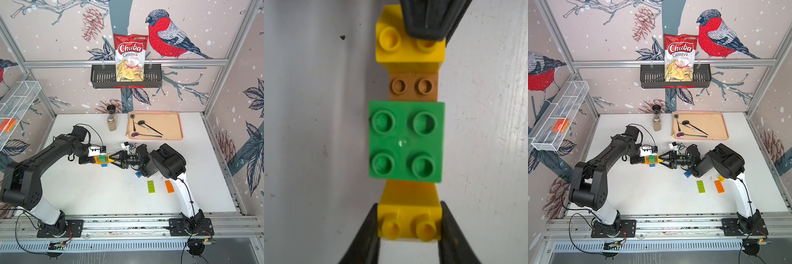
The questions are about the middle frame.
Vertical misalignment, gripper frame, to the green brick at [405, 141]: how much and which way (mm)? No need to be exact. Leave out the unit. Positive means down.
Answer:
-42
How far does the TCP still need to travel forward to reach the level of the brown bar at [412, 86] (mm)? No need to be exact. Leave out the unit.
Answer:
23
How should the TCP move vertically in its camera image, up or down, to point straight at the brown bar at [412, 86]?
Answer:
up
